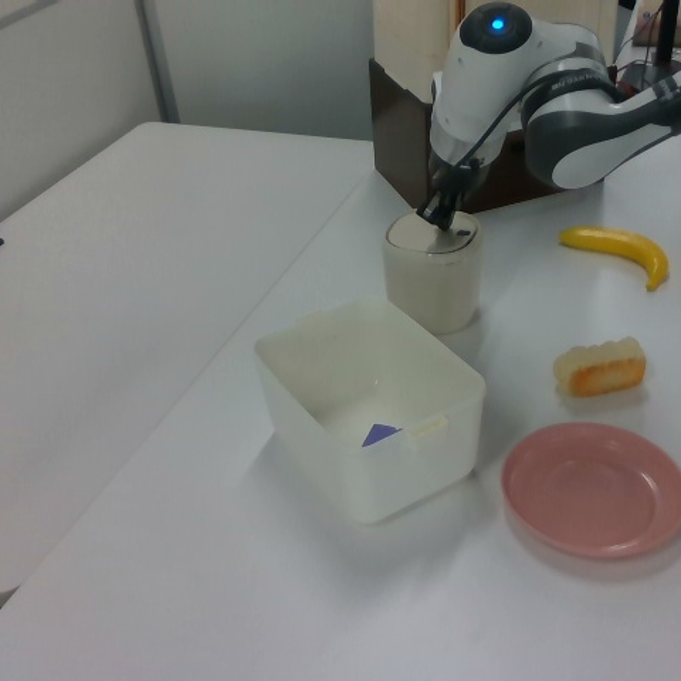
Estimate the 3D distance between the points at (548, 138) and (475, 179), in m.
0.18
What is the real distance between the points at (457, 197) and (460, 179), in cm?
5.5
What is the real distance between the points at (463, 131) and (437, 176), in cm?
10.6
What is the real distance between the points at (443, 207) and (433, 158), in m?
0.11
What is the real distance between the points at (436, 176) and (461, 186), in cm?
3.4
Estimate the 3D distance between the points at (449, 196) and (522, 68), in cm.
22.7
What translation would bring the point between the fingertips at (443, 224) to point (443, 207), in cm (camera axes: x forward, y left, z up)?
-4.8, 0.4, 1.6
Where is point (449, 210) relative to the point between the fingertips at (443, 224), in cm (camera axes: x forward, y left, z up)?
-6.4, -0.2, 1.0
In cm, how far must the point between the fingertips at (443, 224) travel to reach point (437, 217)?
10.0
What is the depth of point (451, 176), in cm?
103.8
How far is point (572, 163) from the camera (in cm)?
87.7
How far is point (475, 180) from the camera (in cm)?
104.9
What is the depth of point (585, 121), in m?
0.86
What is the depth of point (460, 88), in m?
0.90
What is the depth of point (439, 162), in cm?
103.4
